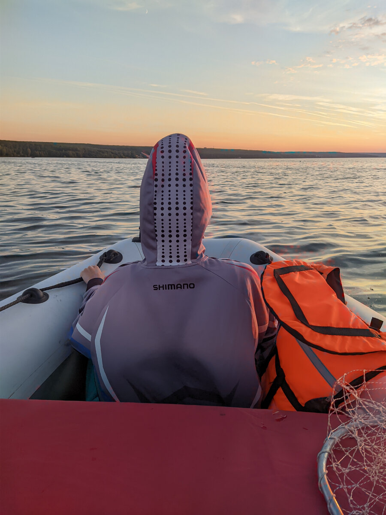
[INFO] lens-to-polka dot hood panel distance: 1.12 m
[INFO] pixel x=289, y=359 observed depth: 1.08 m
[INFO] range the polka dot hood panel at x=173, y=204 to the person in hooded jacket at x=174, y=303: 0.26 m
